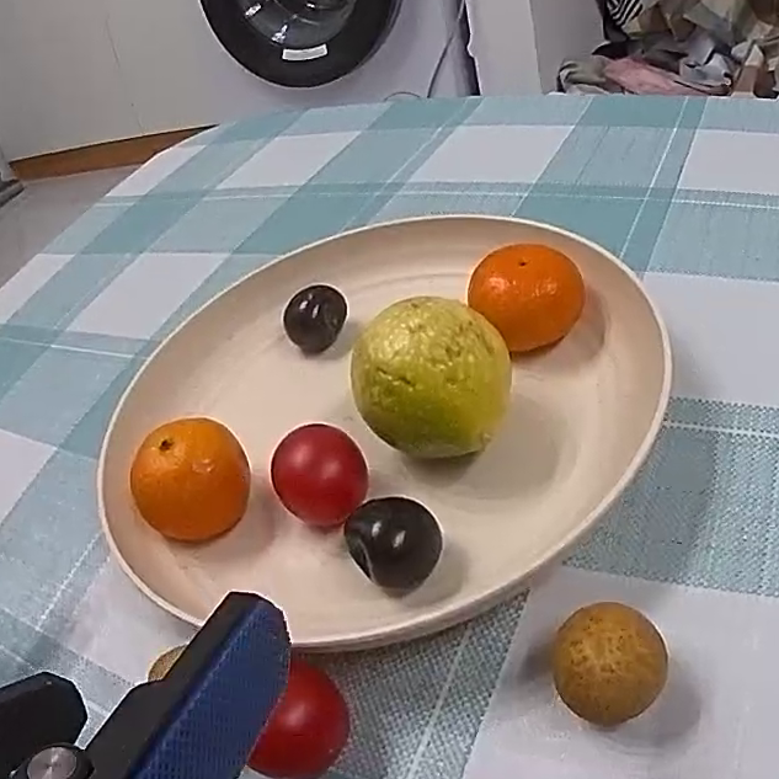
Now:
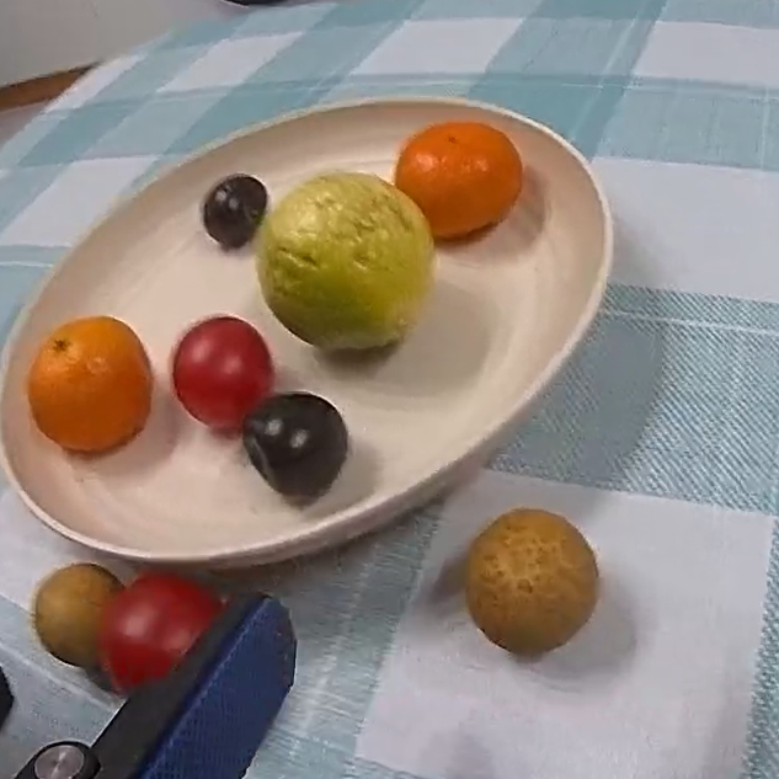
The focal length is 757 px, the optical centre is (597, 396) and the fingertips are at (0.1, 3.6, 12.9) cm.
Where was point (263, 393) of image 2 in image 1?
[360, 495]
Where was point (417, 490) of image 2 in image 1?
[508, 587]
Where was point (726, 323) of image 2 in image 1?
[770, 431]
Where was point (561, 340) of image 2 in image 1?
[631, 453]
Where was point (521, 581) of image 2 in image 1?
[603, 664]
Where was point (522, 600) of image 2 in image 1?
[604, 680]
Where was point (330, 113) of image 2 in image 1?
[398, 227]
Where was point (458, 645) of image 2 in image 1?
[543, 717]
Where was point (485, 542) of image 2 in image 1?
[569, 631]
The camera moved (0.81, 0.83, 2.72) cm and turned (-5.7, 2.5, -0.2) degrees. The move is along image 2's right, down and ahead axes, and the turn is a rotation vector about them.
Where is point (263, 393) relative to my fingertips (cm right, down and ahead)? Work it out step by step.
Same point in image 1: (360, 495)
Lens distortion: too large to triangulate
Estimated depth ≈ 18.0 cm
Right of the camera ≈ -8.5 cm
Down from the camera ≈ -0.1 cm
From the fingertips = (right, down, depth) − fingertips = (-8.5, -0.1, 18.0) − (0.1, 3.6, 12.9) = (-8.6, -3.7, 5.1) cm
Between the fingers? no
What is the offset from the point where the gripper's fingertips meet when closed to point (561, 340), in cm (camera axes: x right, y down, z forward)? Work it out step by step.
Same point in image 1: (631, 453)
Lens distortion: small
With the camera's turn undone = (631, 453) rotated by (5.7, -2.5, 0.2) degrees = (598, 378)
Parallax in y = 378 − 340 = 38 px
Pixels from centre = 378 − 396 = -18 px
Depth = (focal length × move down − pixels from centre × move ahead) / parallax = (757 × 0.83 − (-18) × 2.72) / 38 = (628.31 − (-48.96)) / 38 = 677.27 / 38 = 17.8 cm
Right of the camera = (x − centre x) × depth / focal length = (561 − 597) × 17.8 / 757 = -0.8 cm
Down from the camera = (y − centre y) × depth / focal length = (340 − 396) × 17.8 / 757 = -1.3 cm
From the fingertips = (right, down, depth) − fingertips = (-0.8, -1.3, 17.8) − (0.1, 3.6, 12.9) = (-0.9, -4.9, 4.9) cm
Between the fingers? no
